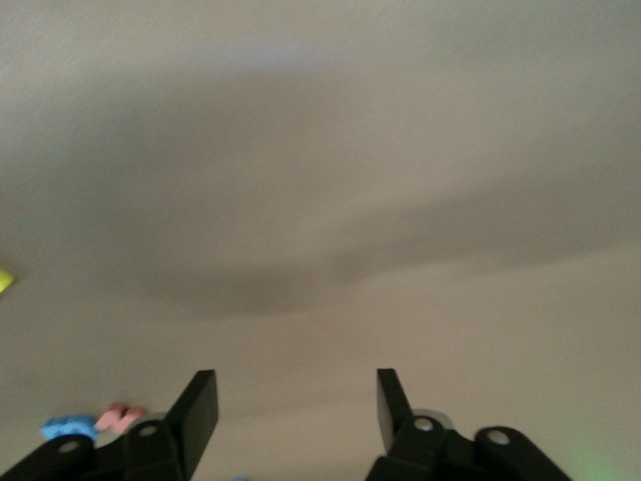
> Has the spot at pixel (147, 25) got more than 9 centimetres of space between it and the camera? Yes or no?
yes
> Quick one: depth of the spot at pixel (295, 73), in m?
The camera is 0.187 metres from the spot at pixel (295, 73).
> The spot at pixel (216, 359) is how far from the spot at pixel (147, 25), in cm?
My estimate is 20.8 centimetres.
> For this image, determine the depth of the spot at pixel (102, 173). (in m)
0.210 metres, roughly.
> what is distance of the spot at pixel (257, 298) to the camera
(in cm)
About 25.0 centimetres.
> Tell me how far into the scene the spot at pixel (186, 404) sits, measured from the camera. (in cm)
Looks like 12.6 centimetres.
